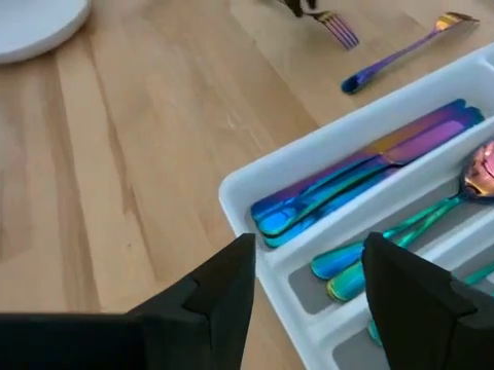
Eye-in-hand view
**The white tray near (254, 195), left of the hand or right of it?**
left

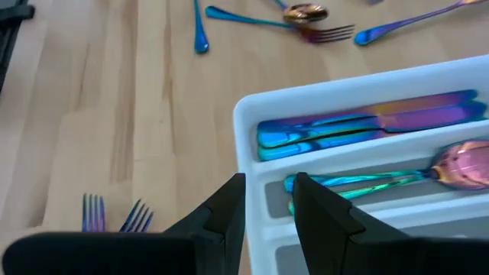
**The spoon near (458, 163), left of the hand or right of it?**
right

